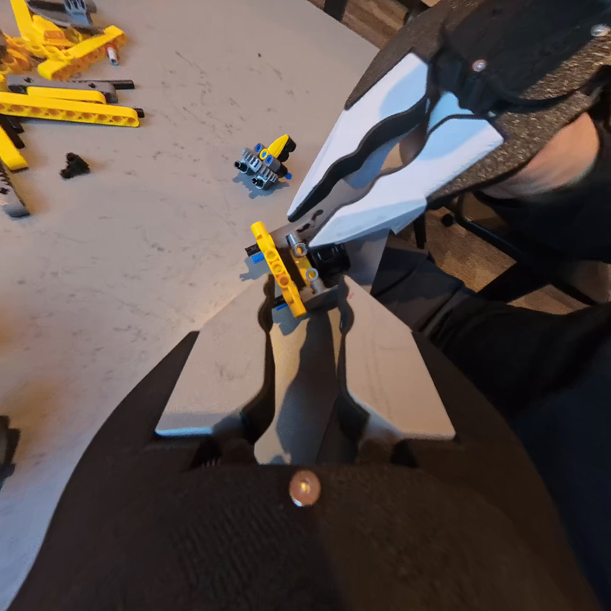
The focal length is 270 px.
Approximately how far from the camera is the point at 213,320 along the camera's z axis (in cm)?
9.9

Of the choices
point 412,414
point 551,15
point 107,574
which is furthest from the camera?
point 551,15

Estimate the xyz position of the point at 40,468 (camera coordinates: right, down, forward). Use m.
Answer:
(-0.114, 0.070, 0.115)

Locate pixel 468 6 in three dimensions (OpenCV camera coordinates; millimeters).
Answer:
(77, -140, 122)

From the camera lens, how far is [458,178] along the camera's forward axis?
122 mm

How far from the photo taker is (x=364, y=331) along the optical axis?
0.094 metres

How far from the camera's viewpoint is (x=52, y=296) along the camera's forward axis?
137mm

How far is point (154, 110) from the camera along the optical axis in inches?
7.47

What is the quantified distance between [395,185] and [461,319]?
213mm

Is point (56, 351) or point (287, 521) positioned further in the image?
point (56, 351)

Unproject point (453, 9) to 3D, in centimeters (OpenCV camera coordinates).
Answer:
(7.1, -14.2, 12.5)

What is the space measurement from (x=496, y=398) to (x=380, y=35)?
2379 millimetres

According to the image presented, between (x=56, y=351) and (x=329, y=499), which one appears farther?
(x=56, y=351)

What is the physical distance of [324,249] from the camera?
0.155 metres

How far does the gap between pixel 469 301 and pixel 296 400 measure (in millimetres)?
271

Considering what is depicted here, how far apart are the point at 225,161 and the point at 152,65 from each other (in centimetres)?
9.9

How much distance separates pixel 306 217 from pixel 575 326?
0.731 feet

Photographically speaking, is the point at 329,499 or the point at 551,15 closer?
the point at 329,499

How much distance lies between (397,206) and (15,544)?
21.6 centimetres

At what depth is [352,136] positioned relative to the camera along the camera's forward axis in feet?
0.460

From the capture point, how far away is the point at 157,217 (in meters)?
0.166

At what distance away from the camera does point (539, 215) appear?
238mm

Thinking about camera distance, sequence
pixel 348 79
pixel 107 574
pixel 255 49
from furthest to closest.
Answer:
pixel 348 79 → pixel 255 49 → pixel 107 574
